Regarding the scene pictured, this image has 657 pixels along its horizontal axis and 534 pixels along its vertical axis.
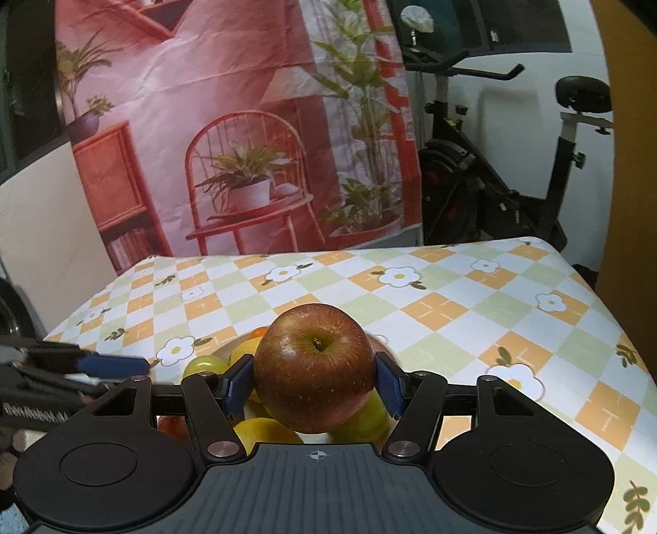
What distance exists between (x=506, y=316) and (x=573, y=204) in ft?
3.570

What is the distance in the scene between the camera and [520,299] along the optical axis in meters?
0.293

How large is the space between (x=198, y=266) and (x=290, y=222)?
543mm

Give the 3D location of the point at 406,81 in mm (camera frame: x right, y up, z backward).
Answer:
(371, 836, -1002)

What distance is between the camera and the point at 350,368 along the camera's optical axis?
120 millimetres

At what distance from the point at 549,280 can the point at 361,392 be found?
339mm

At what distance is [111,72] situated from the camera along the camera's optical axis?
0.603 meters

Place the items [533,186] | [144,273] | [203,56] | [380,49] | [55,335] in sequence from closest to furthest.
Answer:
1. [55,335]
2. [144,273]
3. [203,56]
4. [380,49]
5. [533,186]

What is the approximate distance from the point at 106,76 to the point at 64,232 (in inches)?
27.35

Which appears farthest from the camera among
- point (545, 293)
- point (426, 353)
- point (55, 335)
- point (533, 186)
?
point (533, 186)

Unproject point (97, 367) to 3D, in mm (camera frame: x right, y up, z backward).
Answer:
(-162, -60, -181)

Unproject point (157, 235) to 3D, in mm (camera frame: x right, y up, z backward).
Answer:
(-507, 164, -886)

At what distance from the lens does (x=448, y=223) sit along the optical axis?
1.266 meters

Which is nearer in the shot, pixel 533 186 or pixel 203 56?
pixel 203 56

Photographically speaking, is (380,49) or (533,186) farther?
(533,186)

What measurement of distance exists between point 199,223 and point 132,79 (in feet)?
1.793

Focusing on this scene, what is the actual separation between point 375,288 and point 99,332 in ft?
1.480

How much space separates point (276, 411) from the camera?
122 mm

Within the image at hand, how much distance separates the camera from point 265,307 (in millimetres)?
394

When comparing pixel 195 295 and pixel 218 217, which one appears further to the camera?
pixel 218 217

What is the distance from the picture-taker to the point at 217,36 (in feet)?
2.280

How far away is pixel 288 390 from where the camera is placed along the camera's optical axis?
0.383 feet

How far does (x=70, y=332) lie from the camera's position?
1.442 ft
